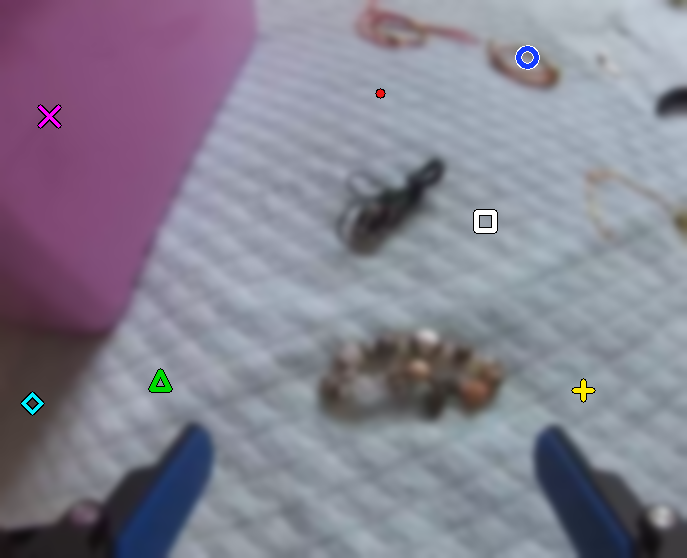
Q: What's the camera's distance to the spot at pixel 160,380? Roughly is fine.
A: 19 cm
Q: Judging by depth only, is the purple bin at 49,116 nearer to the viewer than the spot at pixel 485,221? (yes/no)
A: yes
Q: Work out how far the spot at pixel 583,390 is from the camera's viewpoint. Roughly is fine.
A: 17 cm
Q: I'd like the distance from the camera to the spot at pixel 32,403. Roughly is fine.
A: 19 cm
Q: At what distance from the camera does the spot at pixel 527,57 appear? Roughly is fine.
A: 31 cm
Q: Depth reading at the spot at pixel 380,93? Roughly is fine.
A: 28 cm
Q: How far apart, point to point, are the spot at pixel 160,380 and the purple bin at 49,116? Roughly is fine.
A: 14 cm
